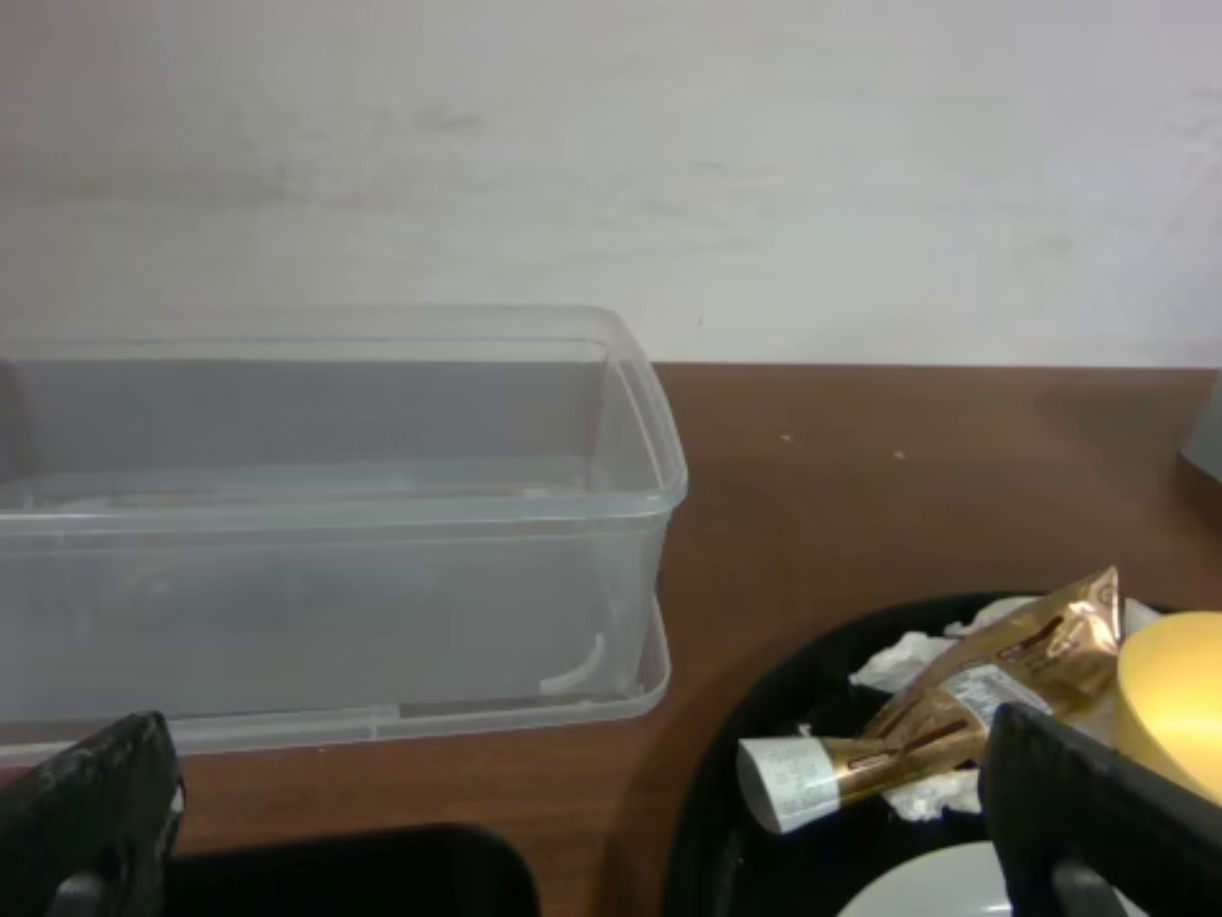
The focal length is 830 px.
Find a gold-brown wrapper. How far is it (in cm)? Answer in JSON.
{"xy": [1034, 661], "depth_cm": 30.0}
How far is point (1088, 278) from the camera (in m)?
0.633
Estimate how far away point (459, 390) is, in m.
0.443
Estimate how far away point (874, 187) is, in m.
0.586
